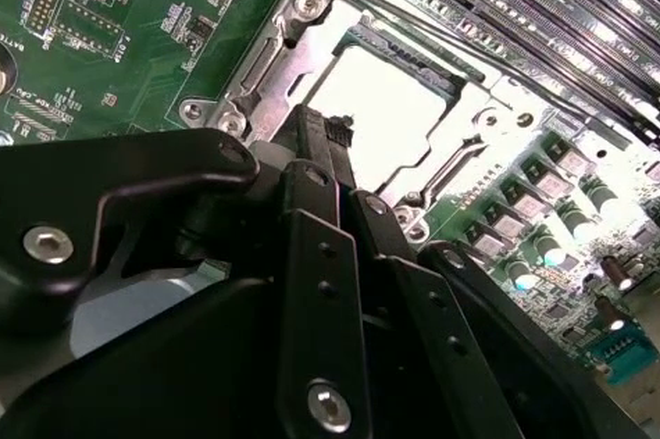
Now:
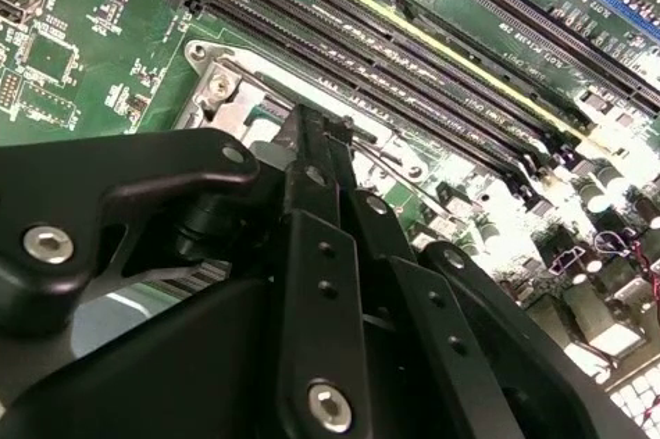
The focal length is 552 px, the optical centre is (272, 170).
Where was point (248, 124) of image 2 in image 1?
[337, 53]
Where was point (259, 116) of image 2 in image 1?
[351, 43]
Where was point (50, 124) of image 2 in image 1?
[92, 54]
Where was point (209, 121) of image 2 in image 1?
[289, 49]
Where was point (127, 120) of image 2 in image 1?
[186, 50]
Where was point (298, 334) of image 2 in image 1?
on the gripper
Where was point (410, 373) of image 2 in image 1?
on the gripper
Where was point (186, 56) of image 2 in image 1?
out of view
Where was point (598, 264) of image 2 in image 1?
out of view
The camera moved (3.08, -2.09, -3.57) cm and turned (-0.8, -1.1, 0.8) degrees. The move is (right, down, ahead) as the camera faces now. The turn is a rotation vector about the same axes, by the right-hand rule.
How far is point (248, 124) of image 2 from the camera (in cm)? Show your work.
Match in image 1: (337, 53)
Lens distortion: small
With the camera's turn undone = (337, 53) rotated by (0.8, 1.1, -0.8) degrees = (346, 44)
Parallax in x = 346 - 248 = 98 px
Pixels from centre = 346 - 272 = 74 px
Depth = (focal length * move right - pixels from centre * move ahead) / parallax = (552 * 3.08 - 74 * (-3.57)) / 98 = (1700.16 - (-264.18)) / 98 = 1964.34 / 98 = 20.0 cm
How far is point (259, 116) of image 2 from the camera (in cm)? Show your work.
Match in image 1: (351, 43)
Lens distortion: small
With the camera's turn undone = (351, 43) rotated by (0.8, 1.1, -0.8) degrees = (360, 33)
Parallax in x = 360 - 259 = 101 px
Pixels from centre = 360 - 272 = 88 px
Depth = (focal length * move right - pixels from centre * move ahead) / parallax = (552 * 3.08 - 88 * (-3.57)) / 101 = (1700.16 - (-314.16)) / 101 = 2014.32 / 101 = 19.9 cm
